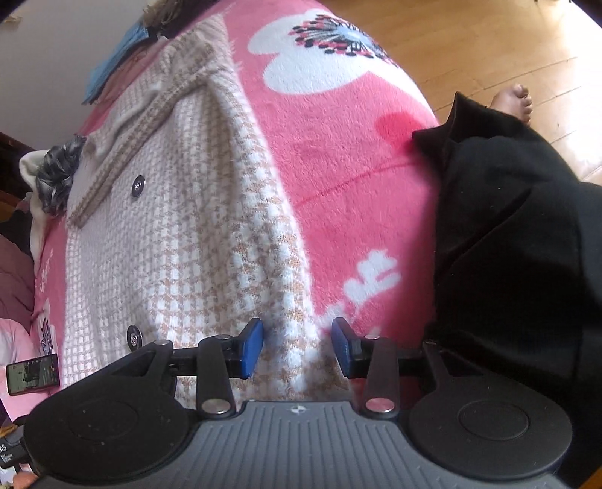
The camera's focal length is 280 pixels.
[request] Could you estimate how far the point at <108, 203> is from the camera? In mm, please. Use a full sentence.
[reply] In camera coordinates, the point at <108, 203> has a depth of 352 mm.
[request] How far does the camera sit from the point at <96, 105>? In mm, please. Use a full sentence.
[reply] The camera's distance to the point at <96, 105> comes out to 558 mm.
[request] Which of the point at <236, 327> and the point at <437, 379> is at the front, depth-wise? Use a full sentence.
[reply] Comparing the point at <236, 327> and the point at <437, 379>, the smaller distance from the camera belongs to the point at <437, 379>.
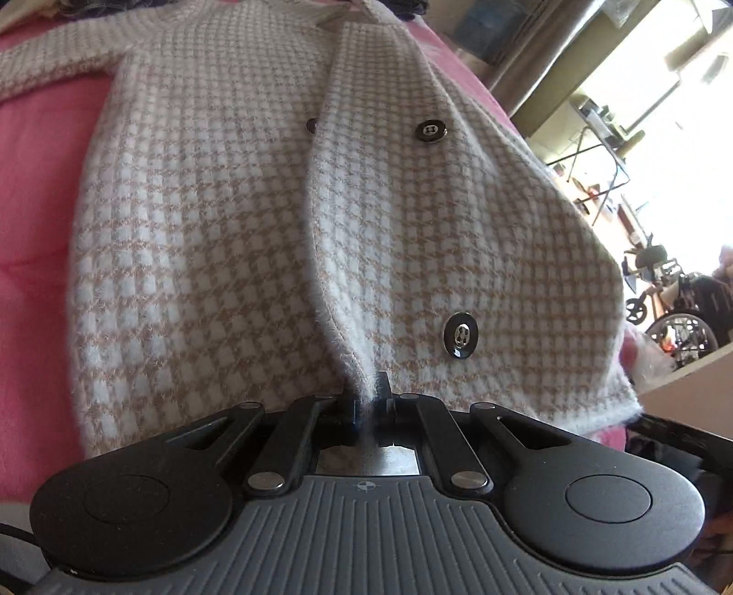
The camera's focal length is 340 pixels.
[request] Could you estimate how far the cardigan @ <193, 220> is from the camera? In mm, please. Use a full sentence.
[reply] In camera coordinates, the cardigan @ <193, 220> has a depth of 156 mm.
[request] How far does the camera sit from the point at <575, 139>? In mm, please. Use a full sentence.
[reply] The camera's distance to the point at <575, 139> comes out to 1569 mm.
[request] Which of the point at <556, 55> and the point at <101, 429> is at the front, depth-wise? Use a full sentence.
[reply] Comparing the point at <556, 55> and the point at <101, 429>, the smaller distance from the camera belongs to the point at <101, 429>.
